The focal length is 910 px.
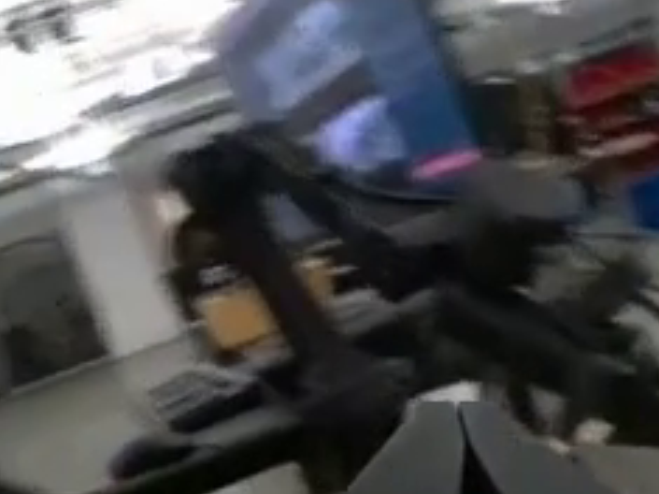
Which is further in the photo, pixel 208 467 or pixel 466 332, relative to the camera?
pixel 208 467

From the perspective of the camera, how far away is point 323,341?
785 mm

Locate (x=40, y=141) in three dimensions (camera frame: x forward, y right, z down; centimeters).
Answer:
(470.8, -145.8, -52.8)

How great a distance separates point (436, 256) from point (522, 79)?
187.48 inches

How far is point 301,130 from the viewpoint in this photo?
148.4 cm

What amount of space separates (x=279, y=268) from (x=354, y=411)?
14.4 centimetres

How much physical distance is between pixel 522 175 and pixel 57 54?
14.421 feet

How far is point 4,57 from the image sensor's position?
15.243 ft

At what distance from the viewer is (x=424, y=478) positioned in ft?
0.266

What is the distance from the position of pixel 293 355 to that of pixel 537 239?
0.294 meters

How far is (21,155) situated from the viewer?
471.2cm

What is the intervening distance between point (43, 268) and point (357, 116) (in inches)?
151.41

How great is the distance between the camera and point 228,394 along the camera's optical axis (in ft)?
4.315

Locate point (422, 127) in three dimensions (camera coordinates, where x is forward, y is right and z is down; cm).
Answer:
(118.2, 12.1, -15.3)

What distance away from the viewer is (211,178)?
802mm

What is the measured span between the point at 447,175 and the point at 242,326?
1.410ft

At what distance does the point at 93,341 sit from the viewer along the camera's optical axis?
4862 millimetres

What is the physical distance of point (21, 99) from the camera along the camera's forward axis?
4.665 metres

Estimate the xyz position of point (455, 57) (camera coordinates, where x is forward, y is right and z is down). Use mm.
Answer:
(1101, 153, -227)
